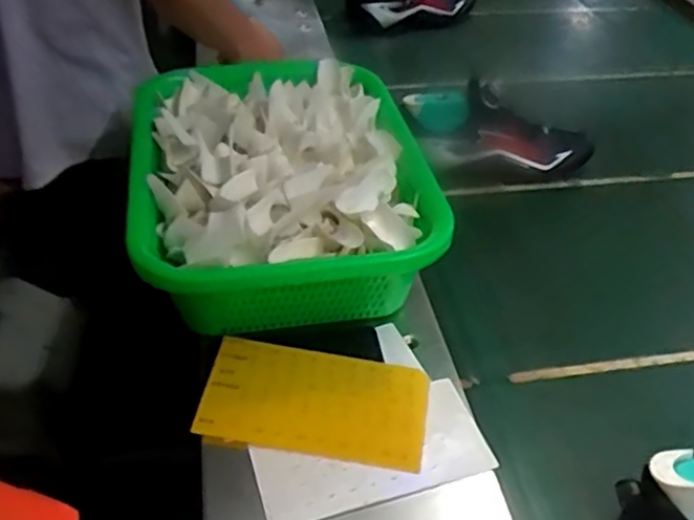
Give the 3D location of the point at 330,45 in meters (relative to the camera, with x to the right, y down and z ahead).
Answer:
(-0.032, -0.426, 1.337)

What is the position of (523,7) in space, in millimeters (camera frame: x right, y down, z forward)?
(374, -534, 1424)

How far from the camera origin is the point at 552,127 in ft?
3.072

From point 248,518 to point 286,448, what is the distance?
0.218ft

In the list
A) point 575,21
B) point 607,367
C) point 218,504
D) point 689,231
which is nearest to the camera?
point 218,504

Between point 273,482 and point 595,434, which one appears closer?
point 273,482

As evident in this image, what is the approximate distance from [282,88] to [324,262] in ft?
0.837

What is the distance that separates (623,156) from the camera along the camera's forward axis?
0.947 m

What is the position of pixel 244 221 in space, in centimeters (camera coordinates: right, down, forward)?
(-8.8, -3.3, 58.0)

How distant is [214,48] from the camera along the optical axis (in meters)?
0.966

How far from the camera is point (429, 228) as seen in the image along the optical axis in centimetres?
63.4

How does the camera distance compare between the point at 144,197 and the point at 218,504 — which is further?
the point at 144,197

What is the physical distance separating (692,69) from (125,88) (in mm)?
1011

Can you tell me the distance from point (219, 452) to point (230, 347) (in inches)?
3.78

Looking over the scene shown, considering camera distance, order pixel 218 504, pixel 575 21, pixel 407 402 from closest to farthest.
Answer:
pixel 218 504, pixel 407 402, pixel 575 21

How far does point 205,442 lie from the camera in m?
0.554

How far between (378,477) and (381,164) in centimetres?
30.3

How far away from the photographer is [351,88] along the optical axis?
82.4 centimetres

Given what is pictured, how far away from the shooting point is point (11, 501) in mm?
349

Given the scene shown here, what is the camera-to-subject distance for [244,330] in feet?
2.062

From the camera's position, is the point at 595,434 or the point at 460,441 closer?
the point at 460,441

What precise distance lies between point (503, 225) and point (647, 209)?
0.205 meters

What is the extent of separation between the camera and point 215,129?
28.44 inches
